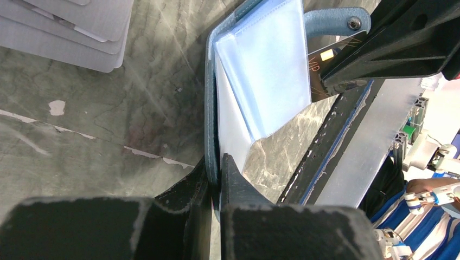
Query: Looking down the gripper's axis, how far ahead of the tips is the silver-grey card at (101, 16)?
Result: 0.7 centimeters.
Query: What's the sideways correction so the jaws line up with the silver-grey card at (101, 16)?
Result: 4.2 centimeters to the left.
